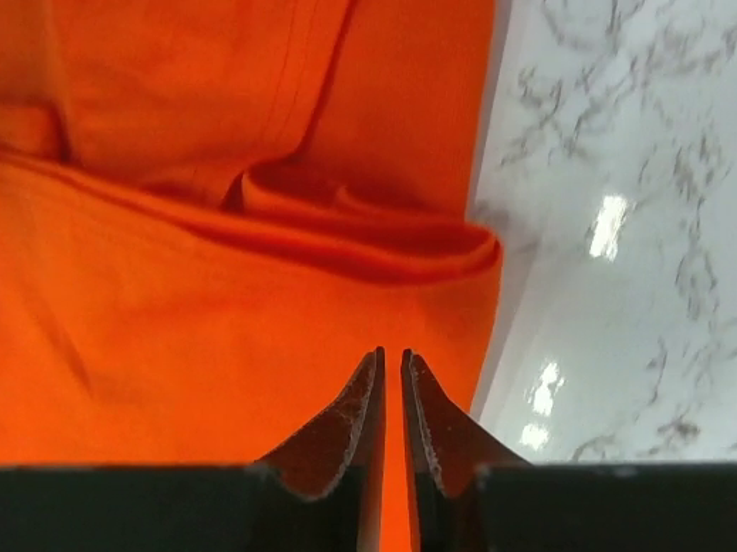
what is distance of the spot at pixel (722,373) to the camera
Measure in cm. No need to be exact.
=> 17 centimetres
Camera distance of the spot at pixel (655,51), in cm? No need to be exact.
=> 15 centimetres
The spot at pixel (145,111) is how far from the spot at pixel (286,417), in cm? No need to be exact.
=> 12 centimetres
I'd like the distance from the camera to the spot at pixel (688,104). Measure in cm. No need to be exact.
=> 15 centimetres
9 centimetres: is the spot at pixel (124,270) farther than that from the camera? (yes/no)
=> yes
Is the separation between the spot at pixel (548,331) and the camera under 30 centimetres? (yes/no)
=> yes
